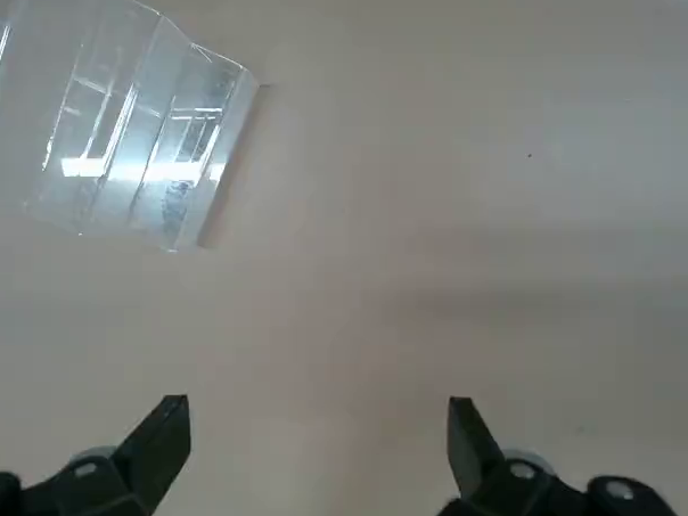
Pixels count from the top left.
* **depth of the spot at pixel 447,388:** 61.8 centimeters
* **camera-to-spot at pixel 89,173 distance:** 58.1 centimeters
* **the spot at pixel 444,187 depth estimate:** 58.3 centimeters
